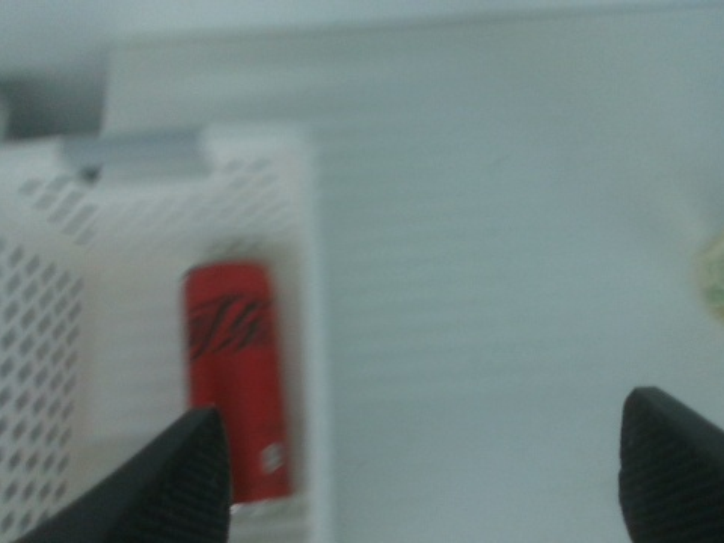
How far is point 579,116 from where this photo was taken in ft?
1.657

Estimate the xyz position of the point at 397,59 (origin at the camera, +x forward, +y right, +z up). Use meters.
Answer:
(0.540, 0.028, 0.168)

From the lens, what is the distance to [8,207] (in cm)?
37.5

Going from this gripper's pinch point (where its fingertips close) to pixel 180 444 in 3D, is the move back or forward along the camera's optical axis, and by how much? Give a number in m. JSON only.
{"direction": "back", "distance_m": 0.019}

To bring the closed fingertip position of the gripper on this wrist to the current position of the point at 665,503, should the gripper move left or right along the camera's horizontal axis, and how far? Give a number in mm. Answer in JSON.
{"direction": "right", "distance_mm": 33}

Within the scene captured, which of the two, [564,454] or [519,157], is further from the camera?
[519,157]

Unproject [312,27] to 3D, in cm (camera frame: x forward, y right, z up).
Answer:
(54.5, -3.8, 19.3)

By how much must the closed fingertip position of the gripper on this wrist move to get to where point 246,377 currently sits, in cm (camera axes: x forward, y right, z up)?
(28.1, -7.8, -3.0)

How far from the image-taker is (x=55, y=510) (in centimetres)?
40.2

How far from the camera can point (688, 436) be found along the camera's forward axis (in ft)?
0.308

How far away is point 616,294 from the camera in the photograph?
0.453 m

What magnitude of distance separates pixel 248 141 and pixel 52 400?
19.5cm

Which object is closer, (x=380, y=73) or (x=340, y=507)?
(x=340, y=507)

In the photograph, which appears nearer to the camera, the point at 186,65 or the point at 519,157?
the point at 519,157

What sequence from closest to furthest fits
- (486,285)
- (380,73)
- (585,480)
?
(585,480) → (486,285) → (380,73)

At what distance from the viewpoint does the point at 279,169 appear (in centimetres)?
35.4

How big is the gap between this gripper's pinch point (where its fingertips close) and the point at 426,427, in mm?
326

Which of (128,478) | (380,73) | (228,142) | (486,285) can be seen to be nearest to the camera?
(128,478)

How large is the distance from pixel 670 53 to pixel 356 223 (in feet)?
0.911

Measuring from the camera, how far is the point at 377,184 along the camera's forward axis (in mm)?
503

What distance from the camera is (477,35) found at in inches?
21.23

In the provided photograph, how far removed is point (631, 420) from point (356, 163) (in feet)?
1.371

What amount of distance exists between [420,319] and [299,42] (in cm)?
25.1

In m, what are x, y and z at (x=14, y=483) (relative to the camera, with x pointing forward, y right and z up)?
(0.367, -0.179, -0.110)

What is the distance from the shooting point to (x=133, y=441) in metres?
0.430

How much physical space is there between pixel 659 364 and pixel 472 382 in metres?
0.121

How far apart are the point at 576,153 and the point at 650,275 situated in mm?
105
